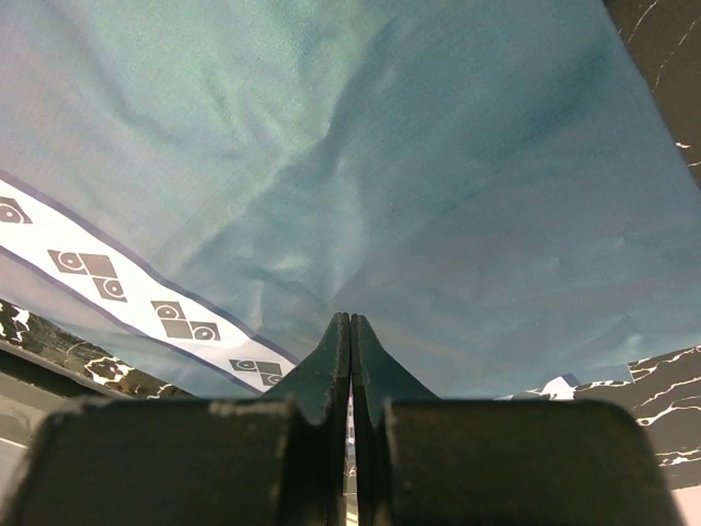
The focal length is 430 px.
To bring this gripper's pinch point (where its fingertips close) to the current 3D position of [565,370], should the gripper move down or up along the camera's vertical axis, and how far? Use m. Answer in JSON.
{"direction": "down", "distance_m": 0.038}

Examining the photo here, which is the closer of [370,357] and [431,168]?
[370,357]

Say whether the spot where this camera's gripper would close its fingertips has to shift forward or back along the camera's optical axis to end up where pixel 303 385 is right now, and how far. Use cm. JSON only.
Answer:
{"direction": "back", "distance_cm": 6.3}

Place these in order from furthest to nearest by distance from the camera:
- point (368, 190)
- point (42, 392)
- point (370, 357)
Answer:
1. point (42, 392)
2. point (368, 190)
3. point (370, 357)

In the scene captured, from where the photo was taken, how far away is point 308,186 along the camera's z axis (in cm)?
17.0

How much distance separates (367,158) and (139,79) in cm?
8.3

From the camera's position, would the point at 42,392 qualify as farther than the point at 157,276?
Yes

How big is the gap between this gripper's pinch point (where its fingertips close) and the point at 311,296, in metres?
0.068

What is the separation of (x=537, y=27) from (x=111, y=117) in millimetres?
147

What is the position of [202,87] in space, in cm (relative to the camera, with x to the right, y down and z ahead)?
(-5.2, -6.2, 14.6)

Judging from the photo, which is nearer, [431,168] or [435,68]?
[435,68]

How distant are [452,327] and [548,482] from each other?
19.5 cm

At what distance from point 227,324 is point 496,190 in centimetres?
15.6

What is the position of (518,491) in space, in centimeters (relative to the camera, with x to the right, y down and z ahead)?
(1.1, 1.5, 2.9)

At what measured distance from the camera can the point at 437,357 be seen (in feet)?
0.788

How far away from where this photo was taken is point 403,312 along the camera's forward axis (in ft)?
0.712

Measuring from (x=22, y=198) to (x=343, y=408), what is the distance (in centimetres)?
19.0

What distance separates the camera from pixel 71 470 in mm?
31

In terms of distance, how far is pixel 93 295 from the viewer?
227mm

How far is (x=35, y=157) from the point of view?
171mm

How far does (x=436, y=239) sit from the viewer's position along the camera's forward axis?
0.182 metres

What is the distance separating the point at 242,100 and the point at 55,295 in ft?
0.542

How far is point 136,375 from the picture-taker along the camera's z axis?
28.5cm

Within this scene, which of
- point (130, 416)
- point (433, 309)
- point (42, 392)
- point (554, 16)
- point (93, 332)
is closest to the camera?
point (130, 416)

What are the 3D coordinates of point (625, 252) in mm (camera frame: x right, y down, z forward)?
(114, -6, 179)

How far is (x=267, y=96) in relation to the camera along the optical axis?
0.480 ft

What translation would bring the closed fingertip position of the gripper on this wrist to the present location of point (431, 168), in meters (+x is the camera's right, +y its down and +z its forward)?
(0.030, -0.056, 0.011)
